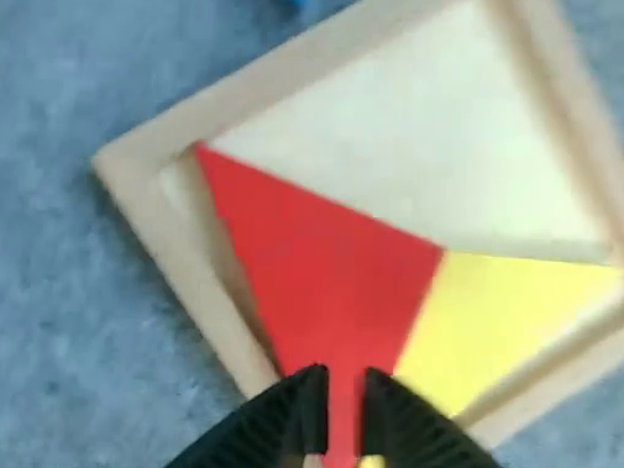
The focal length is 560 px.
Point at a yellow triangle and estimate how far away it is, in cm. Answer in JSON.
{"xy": [502, 315], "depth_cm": 15.3}
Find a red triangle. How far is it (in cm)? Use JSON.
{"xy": [323, 271], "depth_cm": 14.2}
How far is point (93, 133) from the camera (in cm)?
14.0
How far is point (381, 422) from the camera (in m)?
0.11
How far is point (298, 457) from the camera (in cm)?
10.5
